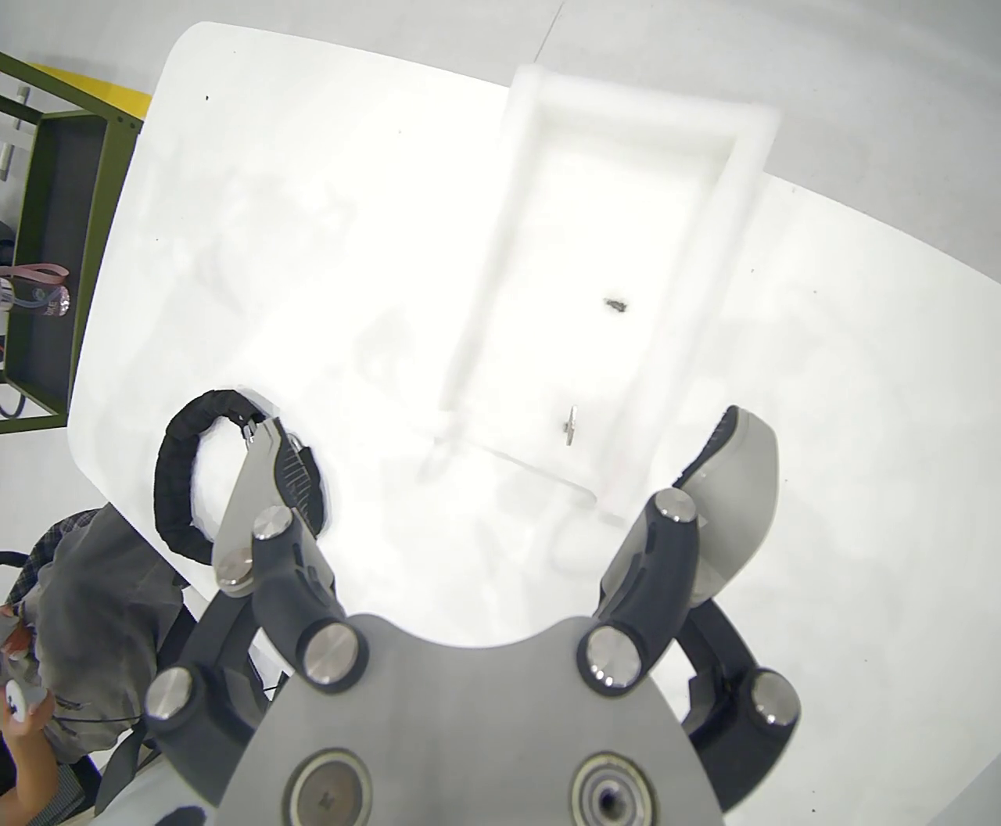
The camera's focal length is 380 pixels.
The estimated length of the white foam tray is 0.258 metres.
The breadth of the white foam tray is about 0.165 metres.
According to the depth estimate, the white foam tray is 0.243 metres from the camera.
